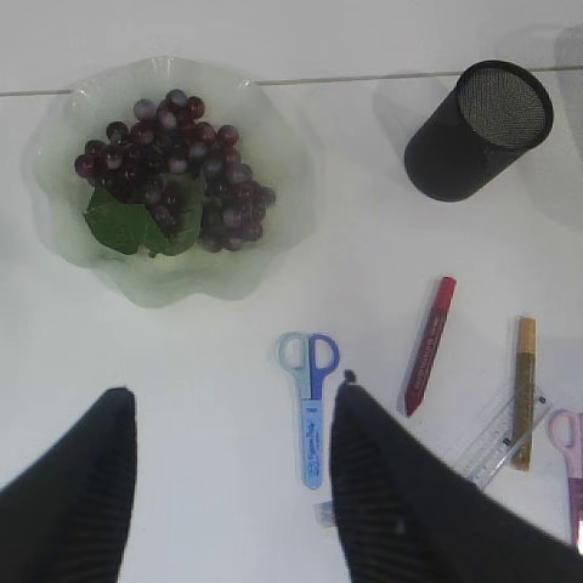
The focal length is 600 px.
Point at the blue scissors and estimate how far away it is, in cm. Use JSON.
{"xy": [309, 375], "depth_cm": 49.5}
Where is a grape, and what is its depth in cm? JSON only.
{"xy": [143, 109], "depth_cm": 47.6}
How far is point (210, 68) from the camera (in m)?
0.510
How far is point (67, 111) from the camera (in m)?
0.484
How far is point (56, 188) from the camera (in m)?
0.467
